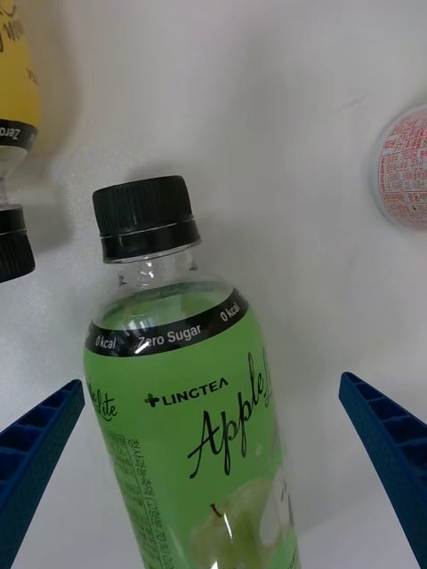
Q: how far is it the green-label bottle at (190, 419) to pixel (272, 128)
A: The distance is about 11.5 cm.
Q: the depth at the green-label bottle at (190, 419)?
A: 9.8 cm, roughly.
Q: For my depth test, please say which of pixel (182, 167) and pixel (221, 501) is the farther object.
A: I think pixel (182, 167).
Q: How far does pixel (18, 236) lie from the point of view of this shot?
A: Roughly 10.9 cm from the viewpoint.
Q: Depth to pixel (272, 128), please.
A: About 14.2 cm.
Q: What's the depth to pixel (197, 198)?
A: About 14.6 cm from the camera.
